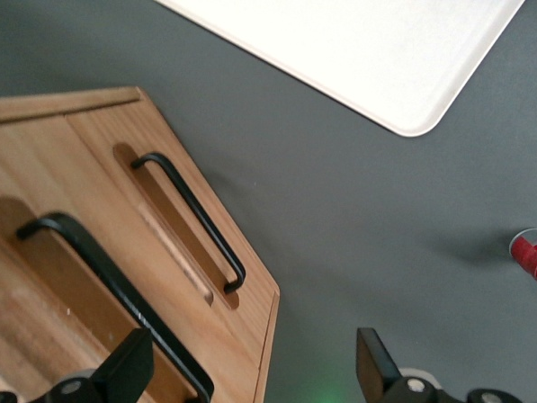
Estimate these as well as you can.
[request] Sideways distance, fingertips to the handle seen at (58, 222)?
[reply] Probably 11.0 cm left.
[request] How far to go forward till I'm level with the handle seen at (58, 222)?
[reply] 4.3 cm forward.
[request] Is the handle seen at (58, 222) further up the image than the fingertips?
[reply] Yes.
